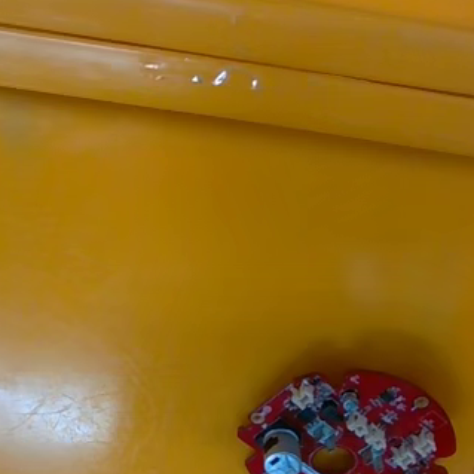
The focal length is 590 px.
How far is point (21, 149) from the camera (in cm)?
22.5
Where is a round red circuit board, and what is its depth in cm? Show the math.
Position in the image: (375, 428)
Edge pixels: (241, 438), (455, 442)
Size in pixels = sqrt((455 - 241)**2 + (442 - 438)**2) = 214 px
True size ~ 9.2 cm
Distance from the camera = focal length * true size / size in pixels = 590 * 9.2 / 214 = 25.4 cm
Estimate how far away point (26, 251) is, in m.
0.24
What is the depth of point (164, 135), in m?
0.22
